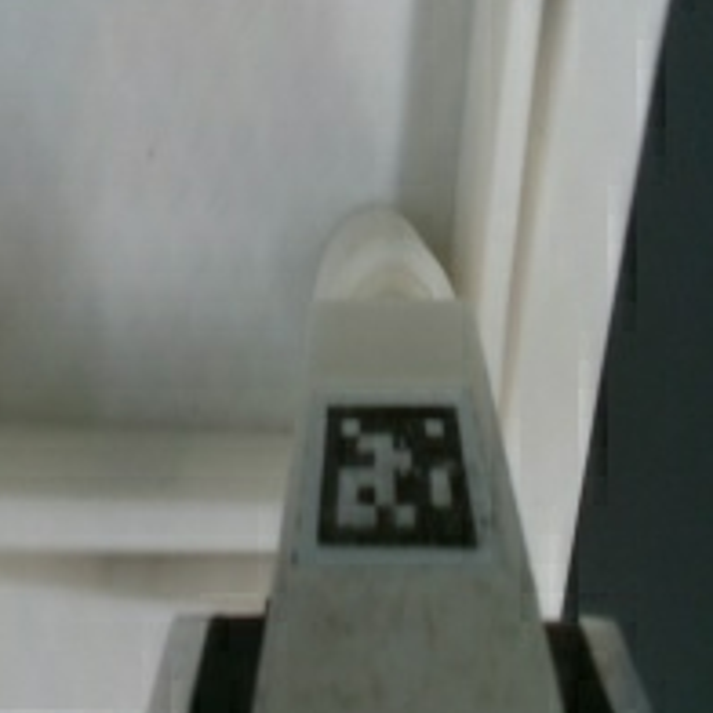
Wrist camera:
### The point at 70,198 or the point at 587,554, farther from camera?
point at 587,554

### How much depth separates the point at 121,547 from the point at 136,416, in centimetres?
2.1

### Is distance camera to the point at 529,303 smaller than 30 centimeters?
yes

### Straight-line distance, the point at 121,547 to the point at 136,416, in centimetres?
2.6

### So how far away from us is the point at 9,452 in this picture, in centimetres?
12.9

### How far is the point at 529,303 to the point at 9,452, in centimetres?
11.7

